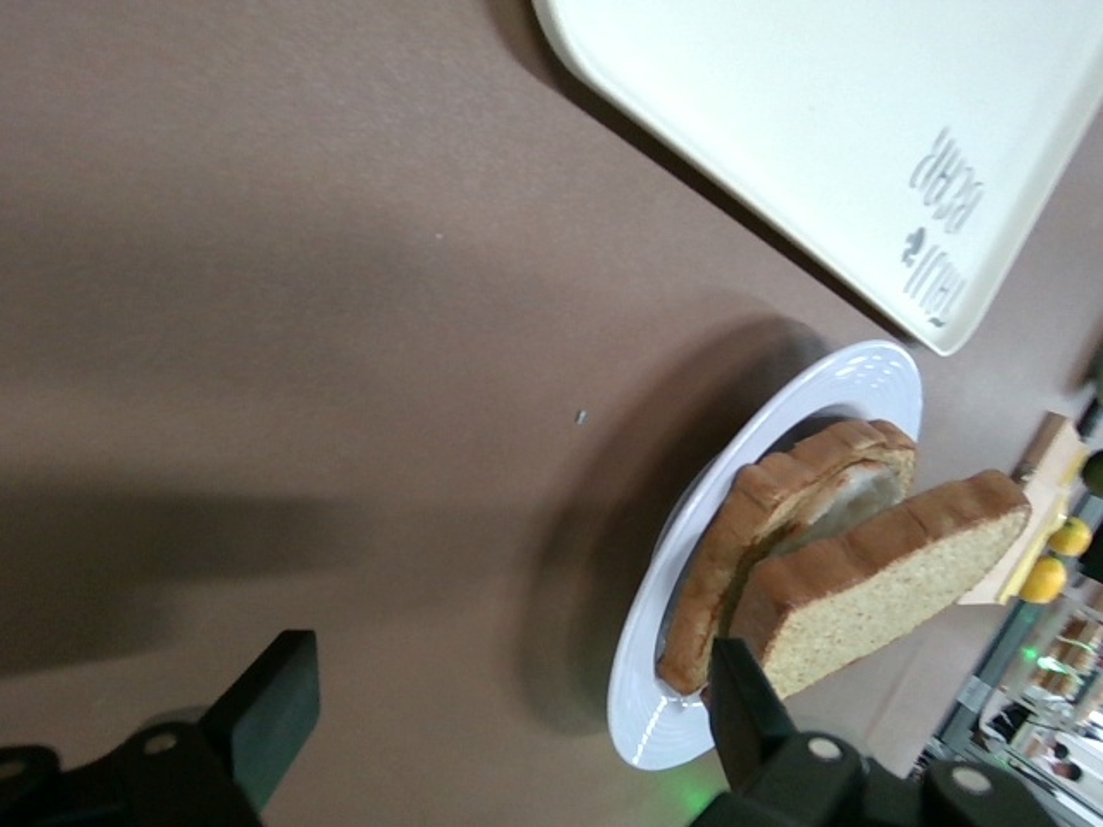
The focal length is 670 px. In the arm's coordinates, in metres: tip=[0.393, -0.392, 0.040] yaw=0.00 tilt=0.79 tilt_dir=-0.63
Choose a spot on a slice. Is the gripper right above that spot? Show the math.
Slice: at (824, 603)
Spot straight below the gripper: (410, 564)
Gap right in the image ~ 0.118 m
Gap up in the image ~ -0.038 m
Image right, in the arm's axes = (cos(yaw), sin(yaw)) = (cos(0.00), sin(0.00)) = (1.000, 0.000)
Image up, in the arm's axes = (-sin(yaw), cos(yaw)) = (0.000, 1.000)
Move = gap right * image right + gap up * image up = 0.118 * (1.000, 0.000) + (-0.038) * (0.000, 1.000) = (0.118, -0.038) m
New position = tip + move = (0.393, -0.392) + (0.118, -0.038) = (0.511, -0.430) m
Distance to move = sqrt(0.118**2 + (-0.038)**2) = 0.124 m
Lined up (within 0.02 m)? 0.124 >= 0.02, so no
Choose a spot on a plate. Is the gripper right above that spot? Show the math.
Plate: at (867, 379)
Spot straight below the gripper: (410, 564)
Gap right in the image ~ 0.197 m
Gap up in the image ~ 0.011 m
Image right, in the arm's axes = (cos(yaw), sin(yaw)) = (cos(0.00), sin(0.00)) = (1.000, 0.000)
Image up, in the arm's axes = (-sin(yaw), cos(yaw)) = (0.000, 1.000)
Move = gap right * image right + gap up * image up = 0.197 * (1.000, 0.000) + 0.011 * (0.000, 1.000) = (0.197, 0.011) m
New position = tip + move = (0.393, -0.392) + (0.197, 0.011) = (0.590, -0.381) m
Distance to move = sqrt(0.197**2 + 0.011**2) = 0.197 m
Lined up (within 0.02 m)? 0.197 >= 0.02, so no
